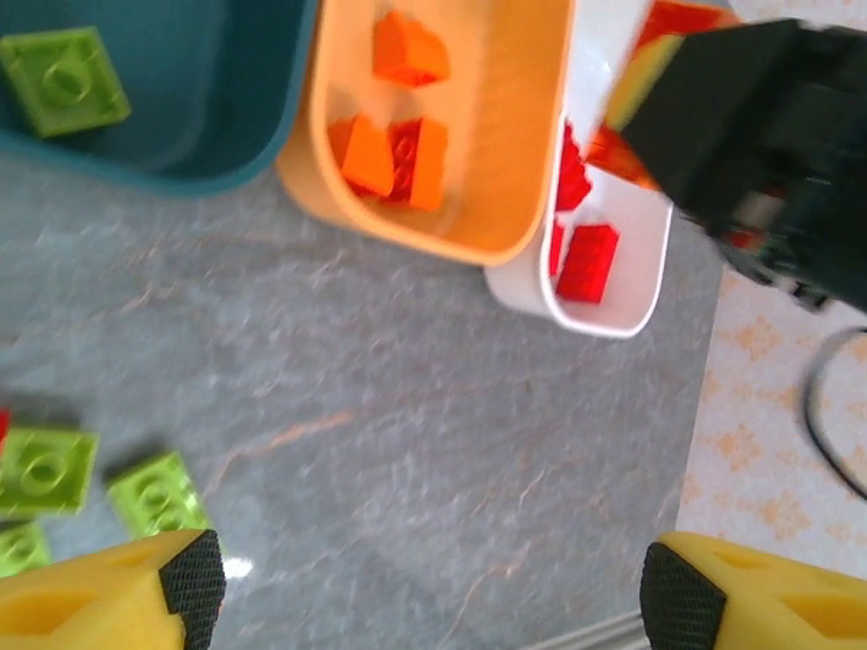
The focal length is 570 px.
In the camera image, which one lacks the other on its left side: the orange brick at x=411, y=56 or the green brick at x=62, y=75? The green brick
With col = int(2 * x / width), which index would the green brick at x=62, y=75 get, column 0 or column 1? Column 0
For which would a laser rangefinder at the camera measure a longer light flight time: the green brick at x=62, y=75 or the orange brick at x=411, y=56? The orange brick
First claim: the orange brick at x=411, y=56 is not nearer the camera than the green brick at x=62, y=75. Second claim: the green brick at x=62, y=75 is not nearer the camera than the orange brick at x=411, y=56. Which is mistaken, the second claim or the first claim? The second claim
